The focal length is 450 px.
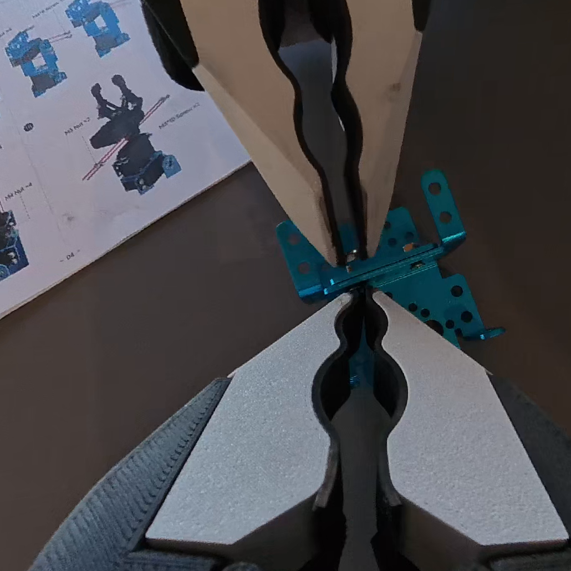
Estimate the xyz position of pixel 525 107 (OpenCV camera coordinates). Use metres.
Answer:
(0.104, -0.076, 0.183)

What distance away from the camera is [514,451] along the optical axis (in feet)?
0.227

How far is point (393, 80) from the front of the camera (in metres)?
0.128

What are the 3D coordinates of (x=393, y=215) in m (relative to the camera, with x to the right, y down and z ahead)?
(0.040, -0.024, 0.156)

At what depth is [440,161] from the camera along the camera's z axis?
18.6cm

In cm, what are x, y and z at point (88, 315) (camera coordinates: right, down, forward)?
(-8.1, 1.5, 21.5)

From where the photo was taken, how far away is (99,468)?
18.4 cm

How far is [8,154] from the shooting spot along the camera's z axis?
26.8 centimetres

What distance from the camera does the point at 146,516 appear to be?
0.229ft

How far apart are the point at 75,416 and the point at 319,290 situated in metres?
0.121

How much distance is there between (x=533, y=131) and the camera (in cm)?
17.7

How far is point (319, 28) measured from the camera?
0.154m

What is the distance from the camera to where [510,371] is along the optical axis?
0.145 metres

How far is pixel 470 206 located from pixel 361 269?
0.065 m
